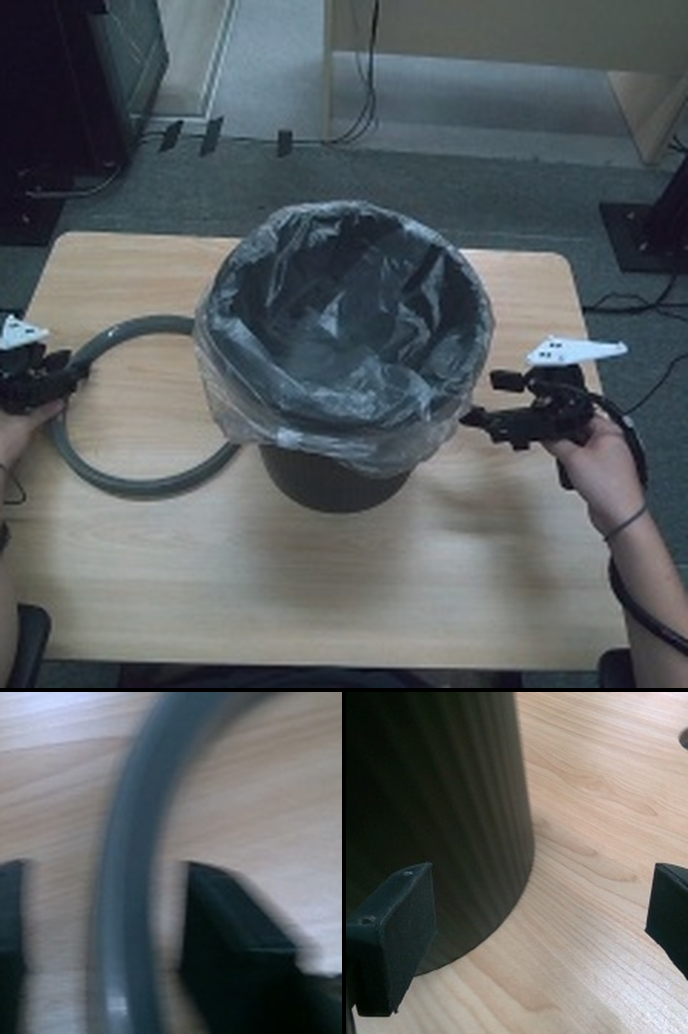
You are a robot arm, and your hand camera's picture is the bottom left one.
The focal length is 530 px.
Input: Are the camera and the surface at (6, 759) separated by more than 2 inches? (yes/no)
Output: yes
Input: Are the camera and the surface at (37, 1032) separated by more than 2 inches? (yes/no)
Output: yes
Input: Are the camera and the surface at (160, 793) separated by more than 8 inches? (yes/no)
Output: no
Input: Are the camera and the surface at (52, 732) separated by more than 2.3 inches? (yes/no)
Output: yes
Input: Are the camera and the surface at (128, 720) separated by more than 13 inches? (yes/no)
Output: no
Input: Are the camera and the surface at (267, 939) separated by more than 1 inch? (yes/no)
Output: yes
